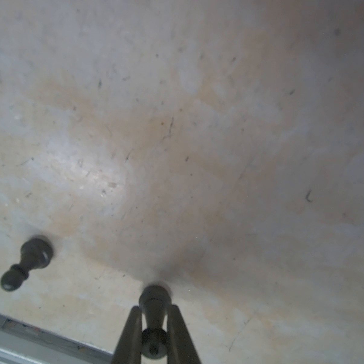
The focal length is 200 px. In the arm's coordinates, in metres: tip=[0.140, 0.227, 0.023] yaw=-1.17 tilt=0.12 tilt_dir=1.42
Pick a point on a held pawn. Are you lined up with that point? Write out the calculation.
Held pawn: at (153, 299)
Where the gripper would land: (156, 306)
Error right in the picture: about -0.002 m
Error up in the picture: about -0.003 m
Picture right, in the arm's axes = (cos(yaw), sin(yaw)) = (cos(-1.17), sin(-1.17)) = (0.390, -0.921)
Picture up, in the arm's axes = (-sin(yaw), cos(yaw)) = (0.921, 0.390)
Move = error right * picture right + error up * picture up = -0.002 * (0.390, -0.921) + (-0.003) * (0.921, 0.390) = (-0.004, 0.001) m
Target = tip + move = (0.140, 0.227) + (-0.004, 0.001) = (0.136, 0.228) m
Distance to move = sqrt((-0.004)^2 + 0.001^2) = 0.004 m
Lined up (within 0.02 m)? 0.004 < 0.02, so yes
